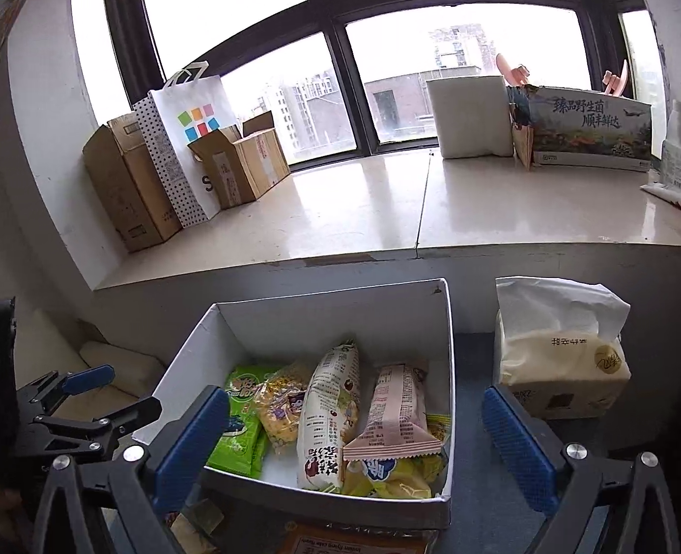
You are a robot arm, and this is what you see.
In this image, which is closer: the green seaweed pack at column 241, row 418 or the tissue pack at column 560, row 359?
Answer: tissue pack
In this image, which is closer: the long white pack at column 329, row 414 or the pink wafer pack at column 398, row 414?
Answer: pink wafer pack
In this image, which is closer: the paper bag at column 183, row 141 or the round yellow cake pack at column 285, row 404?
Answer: round yellow cake pack
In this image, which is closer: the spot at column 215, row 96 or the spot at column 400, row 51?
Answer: spot at column 400, row 51
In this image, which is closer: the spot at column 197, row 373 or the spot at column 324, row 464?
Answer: spot at column 324, row 464
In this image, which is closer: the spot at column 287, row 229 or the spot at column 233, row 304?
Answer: spot at column 233, row 304
